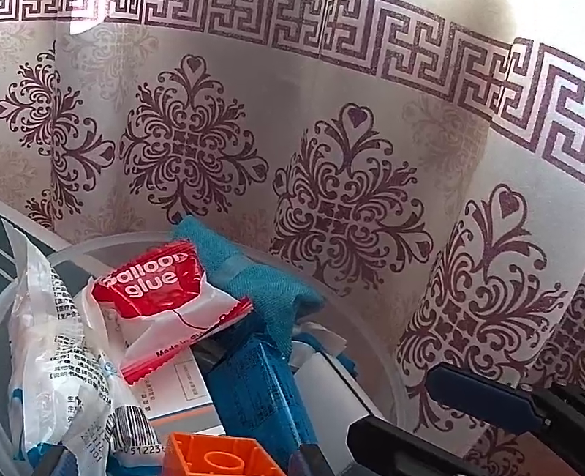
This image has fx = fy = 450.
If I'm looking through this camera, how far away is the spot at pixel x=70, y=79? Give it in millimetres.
265
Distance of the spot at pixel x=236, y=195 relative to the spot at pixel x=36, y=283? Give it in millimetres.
211
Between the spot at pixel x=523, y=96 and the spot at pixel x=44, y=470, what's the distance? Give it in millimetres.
224
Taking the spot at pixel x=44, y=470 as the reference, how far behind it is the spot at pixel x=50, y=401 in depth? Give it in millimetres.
40
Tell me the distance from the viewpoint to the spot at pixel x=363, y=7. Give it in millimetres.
234
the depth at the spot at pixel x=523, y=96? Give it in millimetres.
179
